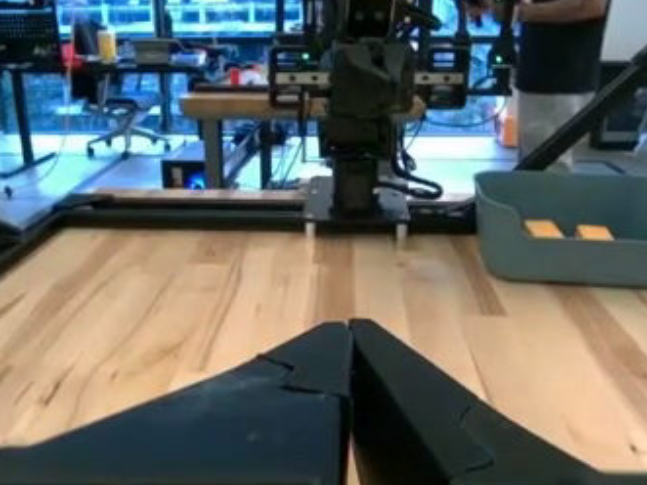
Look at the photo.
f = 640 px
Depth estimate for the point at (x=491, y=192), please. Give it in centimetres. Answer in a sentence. The point at (x=491, y=192) is at a depth of 72.6 centimetres.
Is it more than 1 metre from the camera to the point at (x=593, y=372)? no
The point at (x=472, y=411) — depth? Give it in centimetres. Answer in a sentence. In camera coordinates, the point at (x=472, y=411) has a depth of 7.3 centimetres.
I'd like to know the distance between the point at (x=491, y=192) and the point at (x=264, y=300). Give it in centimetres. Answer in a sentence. The real-world distance between the point at (x=491, y=192) and the point at (x=264, y=300) is approximately 29.9 centimetres.
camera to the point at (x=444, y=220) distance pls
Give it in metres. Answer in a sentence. The point at (x=444, y=220) appears at a camera distance of 0.778 metres.
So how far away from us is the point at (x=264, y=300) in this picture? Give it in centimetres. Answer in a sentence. The depth of the point at (x=264, y=300) is 59.1 centimetres.
